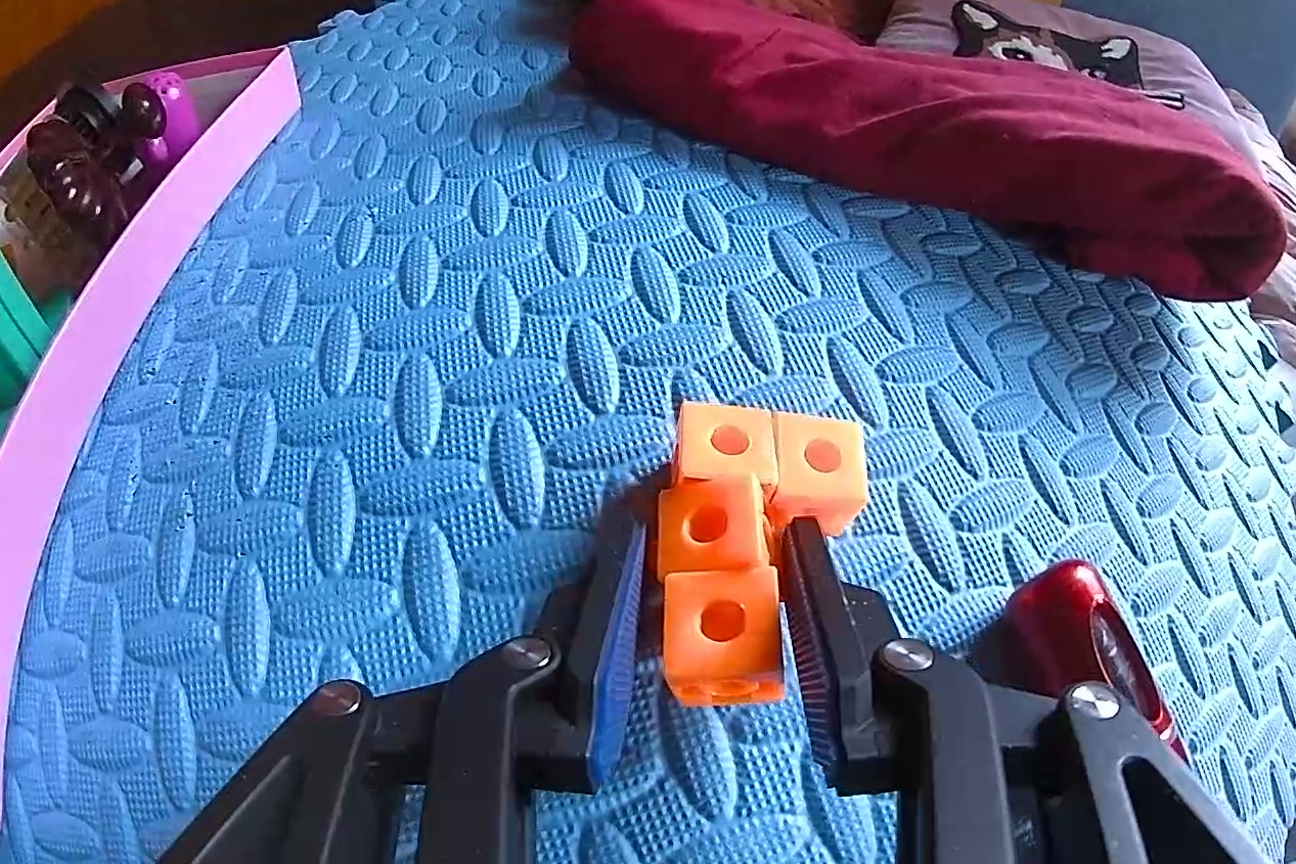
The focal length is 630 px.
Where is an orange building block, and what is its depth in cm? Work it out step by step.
Position in the image: (719, 440)
Opposite edges: (676, 444), (774, 453)
Size in the image = sqrt((774 - 676)^2 + (453 - 444)^2) = 98 px
Real size ≈ 1.9 cm
Depth = focal length * real size / size in the image = 630 * 1.9 / 98 = 12.2 cm
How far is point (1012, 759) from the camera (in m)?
0.06
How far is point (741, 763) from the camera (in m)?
0.11
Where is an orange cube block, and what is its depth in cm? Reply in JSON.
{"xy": [719, 643], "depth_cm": 9.9}
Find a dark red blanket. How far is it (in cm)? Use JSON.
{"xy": [1128, 186], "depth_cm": 19.0}
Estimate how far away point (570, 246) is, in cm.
18.6
